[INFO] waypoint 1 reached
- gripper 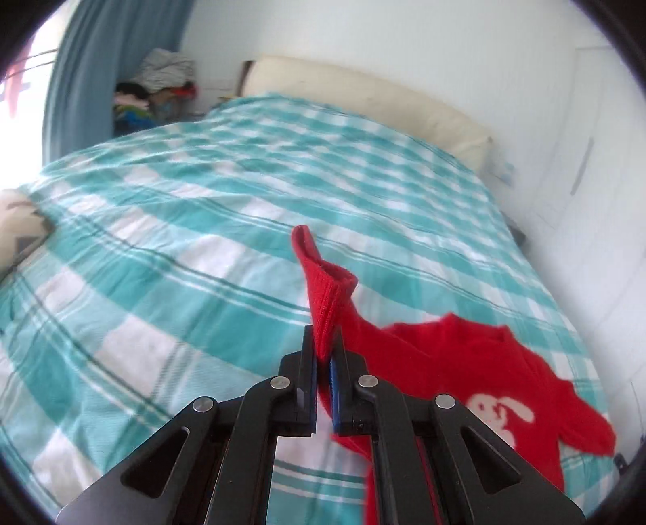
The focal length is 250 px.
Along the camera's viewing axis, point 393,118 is 1.215 m out.
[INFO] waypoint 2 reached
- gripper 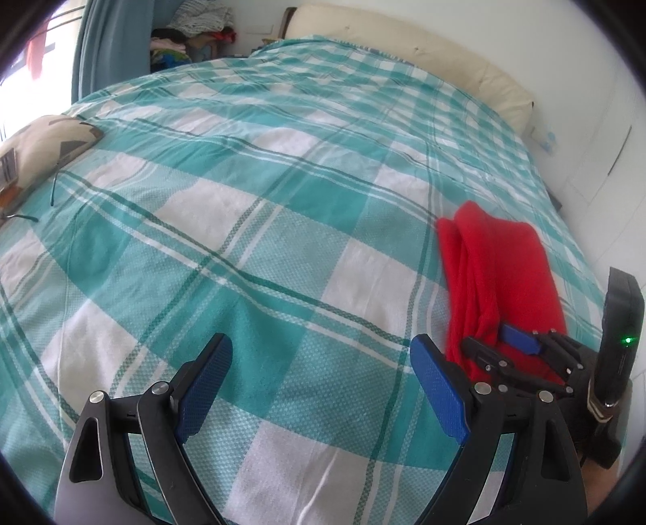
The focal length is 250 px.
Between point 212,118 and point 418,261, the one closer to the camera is point 418,261.
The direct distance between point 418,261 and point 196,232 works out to 0.210 m.
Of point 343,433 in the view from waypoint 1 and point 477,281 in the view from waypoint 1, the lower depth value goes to point 343,433 in the view from waypoint 1.
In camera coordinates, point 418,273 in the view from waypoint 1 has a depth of 0.420 m.
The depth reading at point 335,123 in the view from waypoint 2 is 0.414 m.
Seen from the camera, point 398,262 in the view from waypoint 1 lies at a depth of 0.436 m.
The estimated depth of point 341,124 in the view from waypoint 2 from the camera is 0.419 m.
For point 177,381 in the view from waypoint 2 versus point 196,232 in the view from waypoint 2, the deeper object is point 196,232 in the view from waypoint 2.
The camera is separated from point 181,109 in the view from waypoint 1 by 1.478 m.
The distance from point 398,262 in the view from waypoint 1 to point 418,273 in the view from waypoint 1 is 0.041 m.
